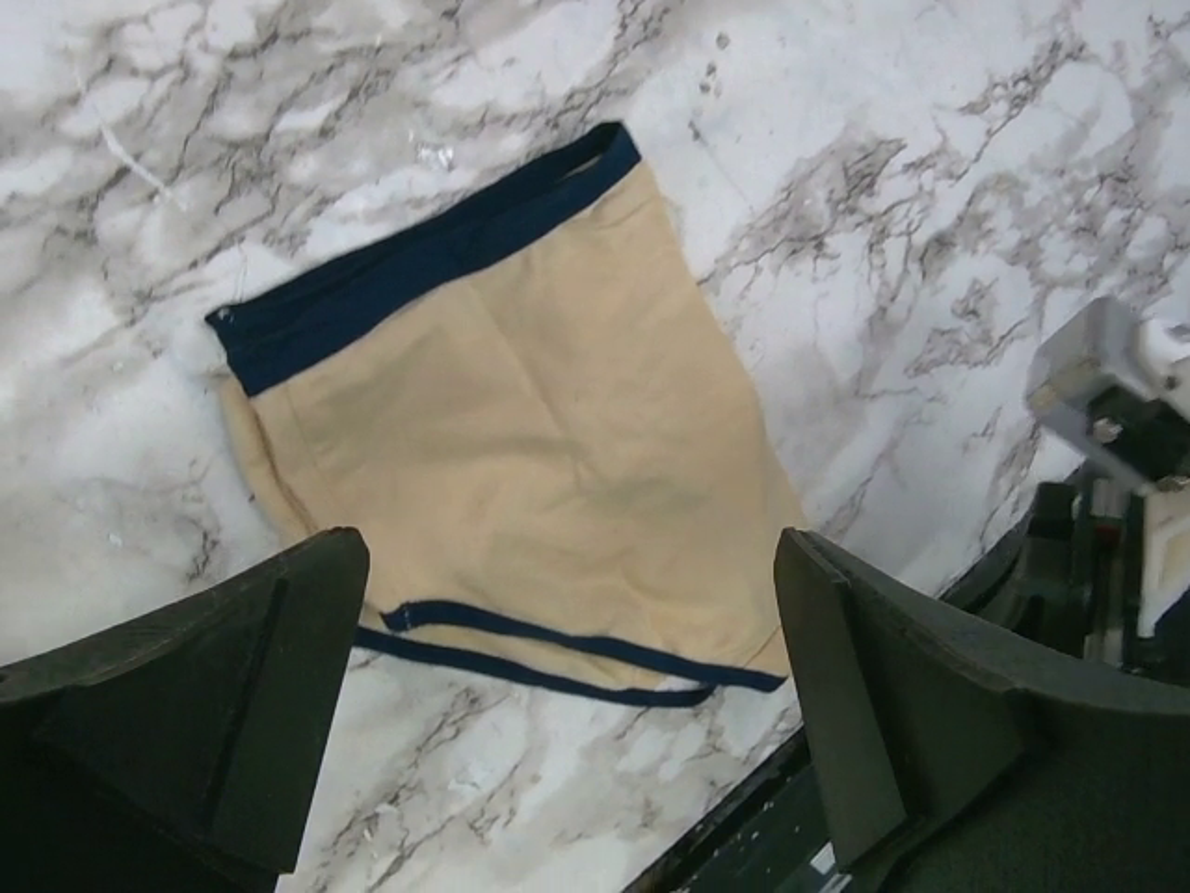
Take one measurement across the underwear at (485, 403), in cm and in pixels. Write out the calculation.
Real size ≈ 18.9 cm
Endpoints: (403, 233), (630, 704)
Size in the image = sqrt((630 - 403)^2 + (704 - 233)^2) = 523 px
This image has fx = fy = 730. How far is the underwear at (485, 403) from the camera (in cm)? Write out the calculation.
Depth = focal length * real size / size in the image = 730 * 18.9 / 523 = 26.4 cm
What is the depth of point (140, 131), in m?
0.19
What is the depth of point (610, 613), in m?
0.27
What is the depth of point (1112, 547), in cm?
21.0
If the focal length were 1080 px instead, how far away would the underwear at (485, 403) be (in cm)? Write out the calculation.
Depth = focal length * real size / size in the image = 1080 * 18.9 / 523 = 39.0 cm
